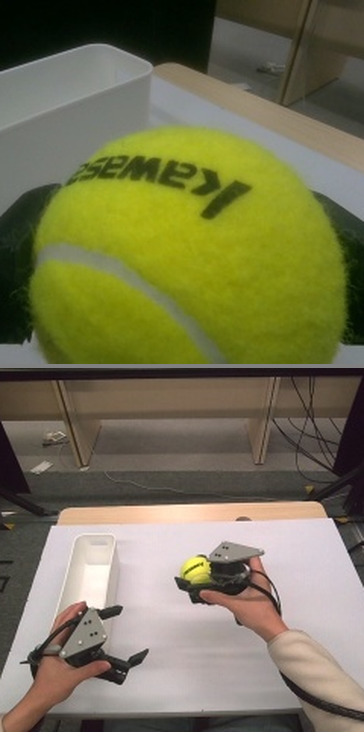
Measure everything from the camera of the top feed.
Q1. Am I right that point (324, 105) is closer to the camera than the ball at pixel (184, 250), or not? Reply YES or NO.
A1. NO

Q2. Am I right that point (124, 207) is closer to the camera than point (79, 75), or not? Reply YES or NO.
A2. YES

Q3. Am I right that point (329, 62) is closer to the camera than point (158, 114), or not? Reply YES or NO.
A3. NO

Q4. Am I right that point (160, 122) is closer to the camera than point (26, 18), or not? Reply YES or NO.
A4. YES

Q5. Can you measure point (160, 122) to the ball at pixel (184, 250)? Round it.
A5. approximately 37 cm

